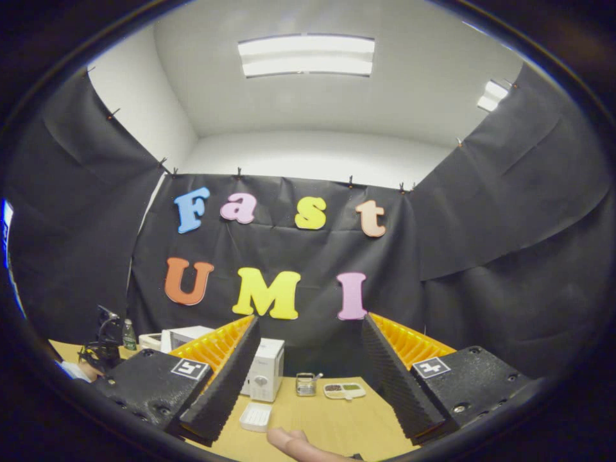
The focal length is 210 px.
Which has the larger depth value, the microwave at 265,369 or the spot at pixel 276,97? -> spot at pixel 276,97
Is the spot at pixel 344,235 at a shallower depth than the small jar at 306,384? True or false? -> False
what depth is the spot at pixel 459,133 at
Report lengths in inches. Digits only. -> 76.9
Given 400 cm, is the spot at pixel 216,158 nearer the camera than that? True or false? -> True
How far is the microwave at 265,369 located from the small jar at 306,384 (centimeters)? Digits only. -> 33.2
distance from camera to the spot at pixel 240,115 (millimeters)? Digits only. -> 2097
